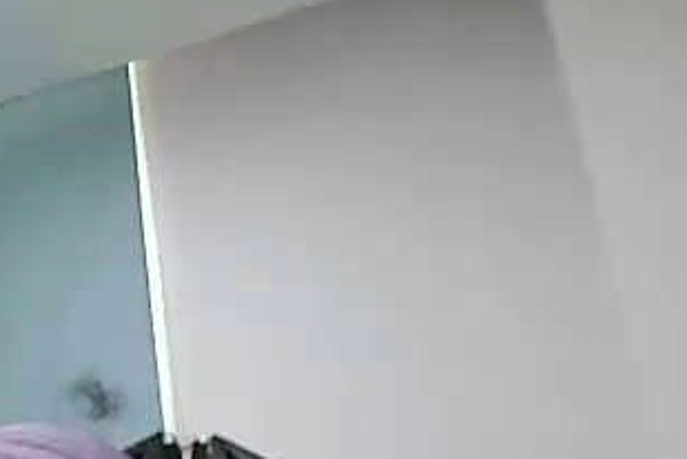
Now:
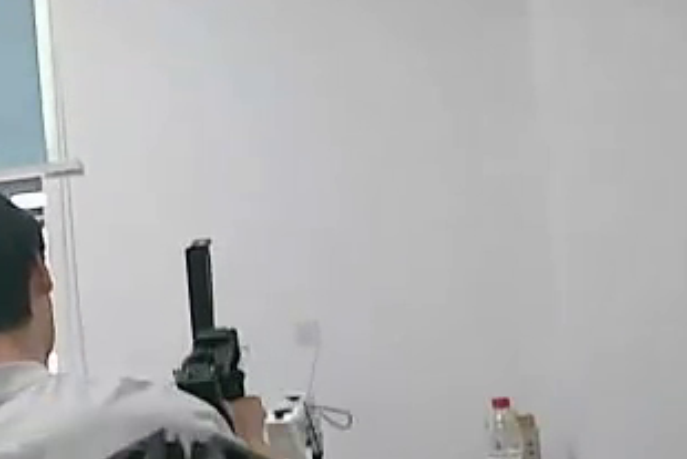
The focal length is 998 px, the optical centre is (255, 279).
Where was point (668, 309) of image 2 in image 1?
out of view
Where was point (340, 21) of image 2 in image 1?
[430, 287]
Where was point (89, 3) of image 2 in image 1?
[199, 291]
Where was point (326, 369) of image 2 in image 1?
out of view
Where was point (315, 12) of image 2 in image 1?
[407, 281]
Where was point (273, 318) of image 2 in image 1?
out of view
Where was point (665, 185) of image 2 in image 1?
out of view
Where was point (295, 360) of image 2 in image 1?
out of view
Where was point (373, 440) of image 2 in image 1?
out of view
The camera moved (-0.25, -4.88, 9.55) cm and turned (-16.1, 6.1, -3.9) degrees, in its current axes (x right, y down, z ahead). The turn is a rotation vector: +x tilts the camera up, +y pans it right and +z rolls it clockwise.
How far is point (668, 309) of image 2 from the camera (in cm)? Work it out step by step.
Same point in image 1: out of view, so can't triangulate
Estimated depth ≈ 170.4 cm
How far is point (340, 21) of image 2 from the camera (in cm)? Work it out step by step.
Same point in image 1: (430, 287)
Lens distortion: small
With the camera's turn undone = (430, 287) rotated by (16.1, -6.1, 3.9) degrees = (335, 10)
Disparity in y = 10 - 21 = -11 px
Pixels from centre = 10 - 279 = -269 px
Depth = (focal length × move down - pixels from centre × move ahead) / disparity = (998 × (-4.88) - (-269) × 9.55) / (-11) = (-4870.24 - (-2568.95)) / (-11) = -2301.29 / (-11) = 209.2 cm
